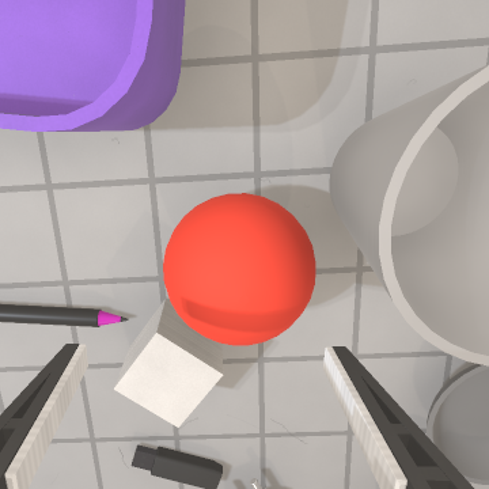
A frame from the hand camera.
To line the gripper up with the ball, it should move 11 mm to the right and 15 mm up.
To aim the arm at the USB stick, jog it 15 mm to the left and 124 mm down.
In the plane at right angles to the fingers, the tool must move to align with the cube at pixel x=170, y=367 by 15 mm to the left and 41 mm down.
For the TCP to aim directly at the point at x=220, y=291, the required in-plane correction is 5 mm to the right and 7 mm up.
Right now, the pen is 124 mm from the gripper tips.
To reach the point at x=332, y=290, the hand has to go right.
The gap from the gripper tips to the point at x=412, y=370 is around 154 mm.
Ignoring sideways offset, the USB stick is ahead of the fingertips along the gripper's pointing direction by 78 mm.
